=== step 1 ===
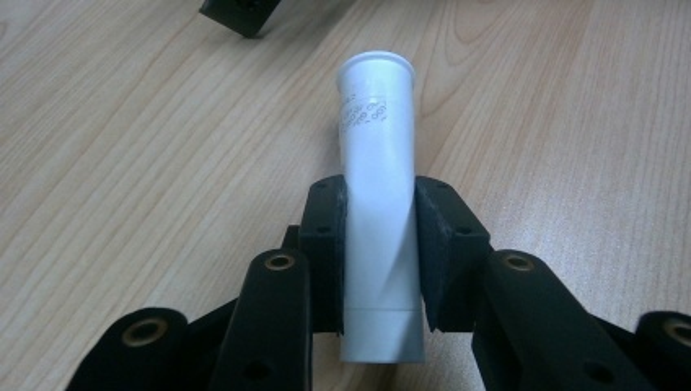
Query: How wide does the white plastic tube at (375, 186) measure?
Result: 1.8 cm
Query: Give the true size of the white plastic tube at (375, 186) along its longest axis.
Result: 8.4 cm
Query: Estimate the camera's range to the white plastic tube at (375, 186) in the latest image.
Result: 9.3 cm
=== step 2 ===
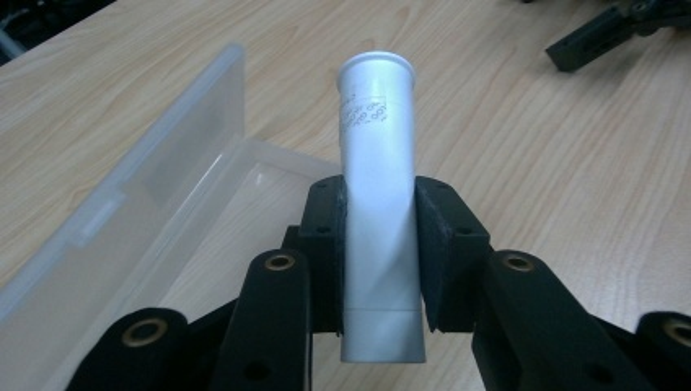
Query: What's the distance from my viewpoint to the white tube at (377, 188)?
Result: 9.5 cm
